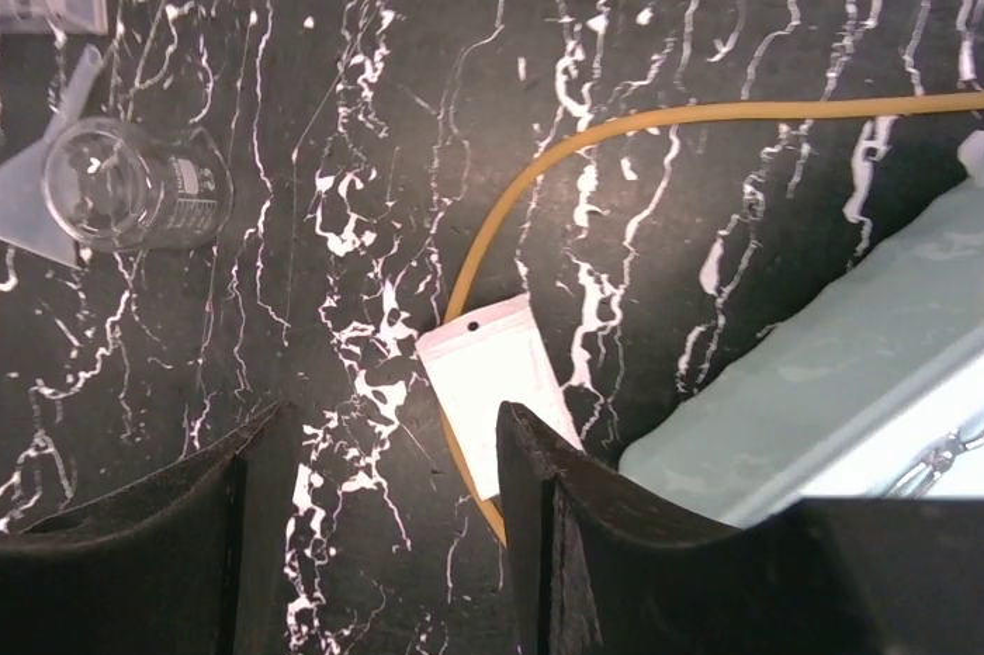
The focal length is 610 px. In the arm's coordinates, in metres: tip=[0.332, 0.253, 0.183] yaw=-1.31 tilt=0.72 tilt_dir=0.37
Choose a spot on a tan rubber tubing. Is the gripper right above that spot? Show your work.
Tan rubber tubing: at (983, 99)
Going straight down, the gripper lands at: (437, 331)
Error right in the picture ≈ 0.249 m
Error up in the picture ≈ 0.105 m
Picture right, in the arm's axes = (cos(yaw), sin(yaw)) = (cos(-1.31), sin(-1.31)) = (0.258, -0.966)
Picture up, in the arm's axes = (-sin(yaw), cos(yaw)) = (0.966, 0.258)
Move = error right × picture right + error up × picture up = 0.249 × (0.258, -0.966) + 0.105 × (0.966, 0.258) = (0.166, -0.213) m
Target = tip + move = (0.332, 0.253) + (0.166, -0.213) = (0.498, 0.040) m
Distance to move = √(0.166² + (-0.213)²) = 0.270 m
Lined up (within 0.02 m)? 0.270 ≥ 0.02, so no
